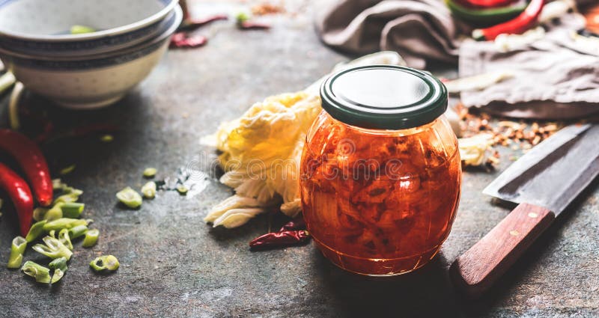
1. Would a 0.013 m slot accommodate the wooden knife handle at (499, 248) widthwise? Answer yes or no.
No.
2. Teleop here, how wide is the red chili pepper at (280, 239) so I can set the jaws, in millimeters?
Probably around 9 mm.
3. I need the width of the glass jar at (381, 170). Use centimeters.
It measures about 8.7 cm.
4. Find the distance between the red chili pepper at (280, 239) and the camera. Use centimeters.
About 52.3 cm from the camera.
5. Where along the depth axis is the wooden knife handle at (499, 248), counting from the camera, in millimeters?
Close to 485 mm.
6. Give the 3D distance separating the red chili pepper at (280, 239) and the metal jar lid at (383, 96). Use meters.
Roughly 0.125 m.
